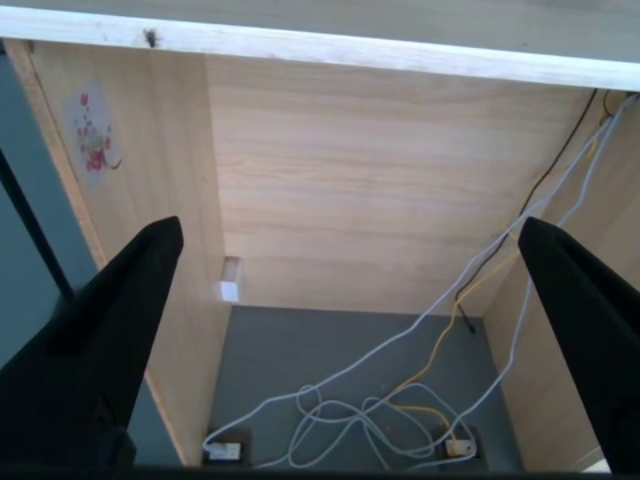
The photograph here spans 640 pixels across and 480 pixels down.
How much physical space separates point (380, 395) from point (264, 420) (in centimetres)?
32.0

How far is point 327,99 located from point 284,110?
0.290 feet

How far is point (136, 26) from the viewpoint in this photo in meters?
0.213

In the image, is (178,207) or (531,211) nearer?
(178,207)

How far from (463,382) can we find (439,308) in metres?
0.225

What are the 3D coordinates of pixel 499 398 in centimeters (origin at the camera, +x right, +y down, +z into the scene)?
(50.7, 44.7, 126.1)

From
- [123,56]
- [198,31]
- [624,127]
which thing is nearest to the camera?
[198,31]

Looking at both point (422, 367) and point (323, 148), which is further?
point (422, 367)

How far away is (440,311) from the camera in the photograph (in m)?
1.400

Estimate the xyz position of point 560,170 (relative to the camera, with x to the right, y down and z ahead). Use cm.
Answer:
(53.9, -15.4, 101.2)

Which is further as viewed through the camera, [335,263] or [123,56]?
[335,263]

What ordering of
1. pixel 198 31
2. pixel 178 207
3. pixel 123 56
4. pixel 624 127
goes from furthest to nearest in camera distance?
pixel 624 127, pixel 178 207, pixel 123 56, pixel 198 31

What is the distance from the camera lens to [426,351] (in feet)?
4.360

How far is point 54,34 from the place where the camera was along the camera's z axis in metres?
0.228

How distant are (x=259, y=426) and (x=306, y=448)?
13.3 cm

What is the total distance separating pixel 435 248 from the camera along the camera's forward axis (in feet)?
3.968

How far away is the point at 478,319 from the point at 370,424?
0.489 meters

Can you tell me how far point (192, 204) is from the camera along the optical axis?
83.6cm

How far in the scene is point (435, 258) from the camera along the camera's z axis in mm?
1236

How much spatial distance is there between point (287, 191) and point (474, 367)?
2.477ft

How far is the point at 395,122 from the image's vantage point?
3.080 ft

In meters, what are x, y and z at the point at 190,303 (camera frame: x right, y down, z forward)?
(-0.250, 0.126, 0.880)

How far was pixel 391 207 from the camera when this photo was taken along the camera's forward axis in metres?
1.104
